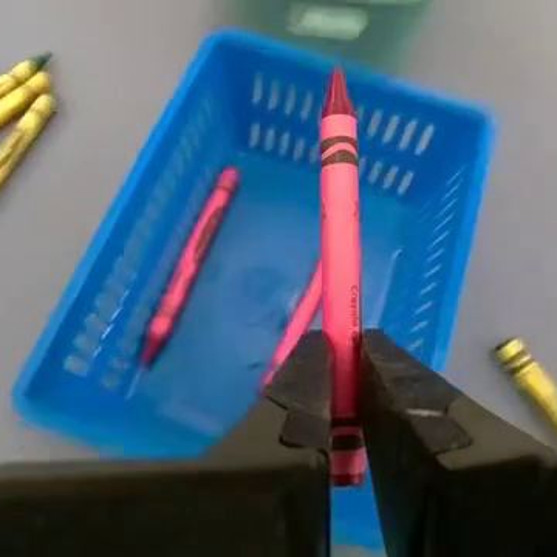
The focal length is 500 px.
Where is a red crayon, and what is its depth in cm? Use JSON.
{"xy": [206, 226], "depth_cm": 21.0}
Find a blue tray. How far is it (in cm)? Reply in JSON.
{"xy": [243, 109], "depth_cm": 21.1}
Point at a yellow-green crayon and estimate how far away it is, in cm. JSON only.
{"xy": [10, 79], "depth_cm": 23.4}
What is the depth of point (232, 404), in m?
0.19
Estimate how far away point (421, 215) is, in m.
0.22
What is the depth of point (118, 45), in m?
0.26
